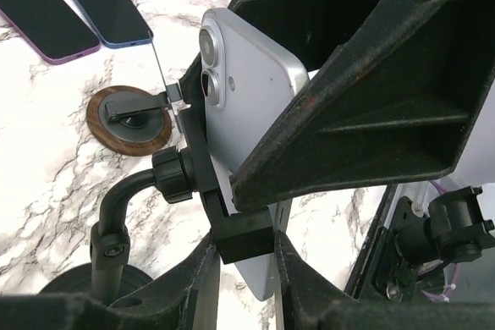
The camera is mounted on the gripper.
Question: How far would the fingers have to move in a straight line to touch the clamp stand @ <139, 131> in millimetres? No need to be exact.
Answer: About 280 millimeters from the clamp stand @ <139, 131>.

Question: What's the fingertip-to-target distance if the target is the blue-edged phone in millimetres? No need to be exact.
Answer: The gap is 426 millimeters.

